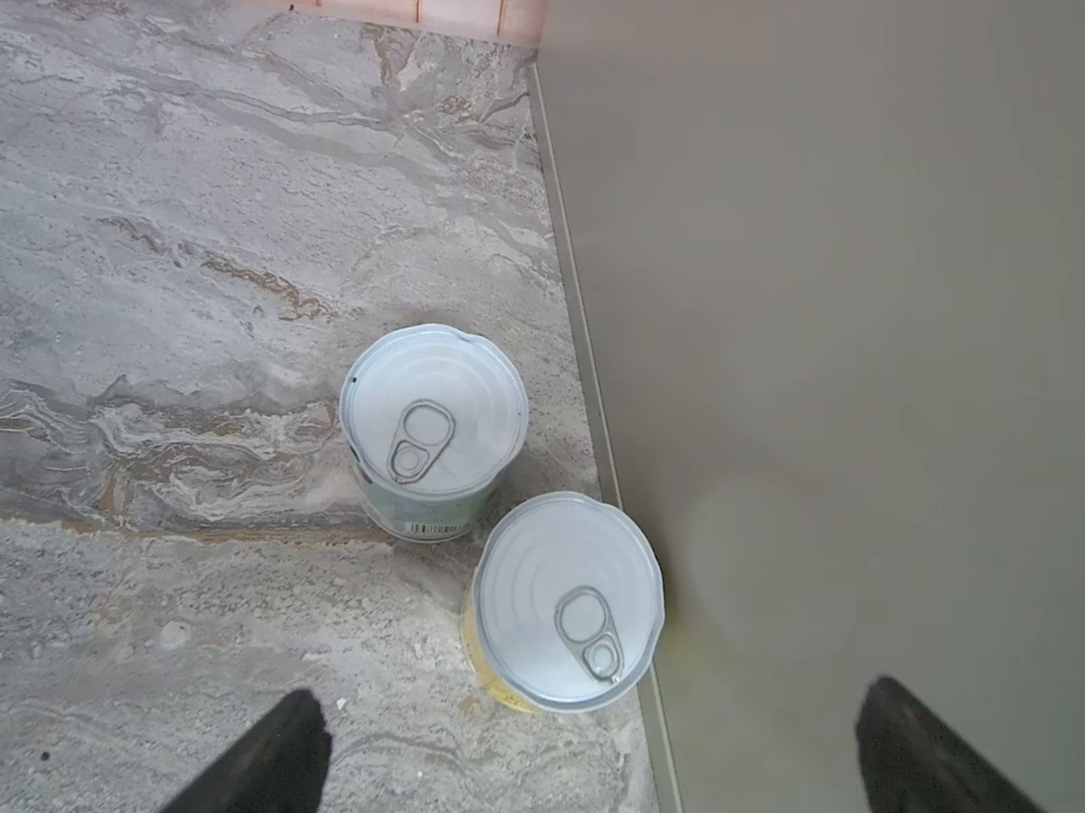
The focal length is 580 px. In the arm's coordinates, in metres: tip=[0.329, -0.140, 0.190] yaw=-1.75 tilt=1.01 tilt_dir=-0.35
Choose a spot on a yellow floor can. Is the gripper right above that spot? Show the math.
Yellow floor can: at (567, 601)
Going straight down, the gripper lands at: (476, 739)
Gap right in the image: about 0.024 m
Gap up in the image: about 0.042 m
Image right, in the arm's axes = (cos(yaw), sin(yaw)) = (cos(-1.75), sin(-1.75)) = (-0.178, -0.984)
Image up, in the arm's axes = (-sin(yaw), cos(yaw)) = (0.984, -0.178)
Move = gap right * image right + gap up * image up = 0.024 * (-0.178, -0.984) + 0.042 * (0.984, -0.178) = (0.037, -0.031) m
Goal = tip + move = (0.329, -0.140) + (0.037, -0.031) = (0.366, -0.171) m
Distance to move = sqrt(0.037^2 + (-0.031)^2) = 0.048 m
Lined up (within 0.02 m)? 0.048 >= 0.02, so no
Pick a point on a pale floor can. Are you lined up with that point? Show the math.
Pale floor can: at (434, 427)
Going straight down, the gripper lands at: (476, 739)
Gap right in the image: about -0.033 m
Gap up in the image: about 0.103 m
Image right, in the arm's axes = (cos(yaw), sin(yaw)) = (cos(-1.75), sin(-1.75)) = (-0.178, -0.984)
Image up, in the arm's axes = (-sin(yaw), cos(yaw)) = (0.984, -0.178)
Move = gap right * image right + gap up * image up = -0.033 * (-0.178, -0.984) + 0.103 * (0.984, -0.178) = (0.107, 0.014) m
Goal = tip + move = (0.329, -0.140) + (0.107, 0.014) = (0.436, -0.126) m
Distance to move = sqrt(0.107^2 + 0.014^2) = 0.108 m
Lined up (within 0.02 m)? 0.108 >= 0.02, so no
